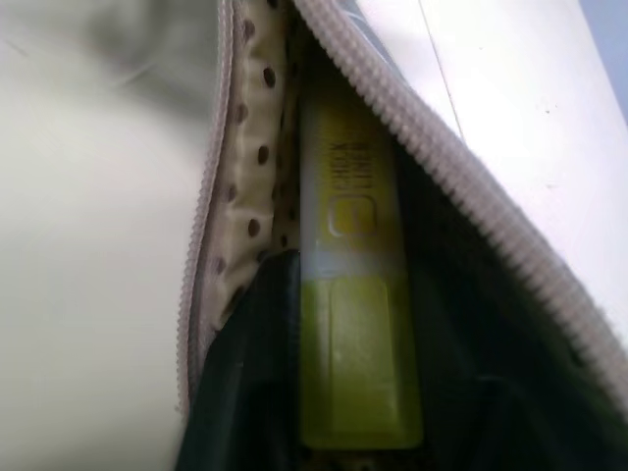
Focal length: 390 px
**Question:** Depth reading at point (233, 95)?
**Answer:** 0.075 metres.

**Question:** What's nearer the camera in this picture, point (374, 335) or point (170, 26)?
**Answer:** Point (374, 335).

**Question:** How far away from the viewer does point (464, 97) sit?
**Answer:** 0.273 metres.

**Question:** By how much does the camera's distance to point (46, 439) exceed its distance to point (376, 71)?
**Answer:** 0.030 metres.

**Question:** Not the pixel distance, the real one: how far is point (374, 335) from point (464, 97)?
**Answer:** 0.251 metres.

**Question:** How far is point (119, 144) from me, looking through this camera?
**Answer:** 0.122 metres.

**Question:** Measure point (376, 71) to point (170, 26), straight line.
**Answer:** 0.115 metres.

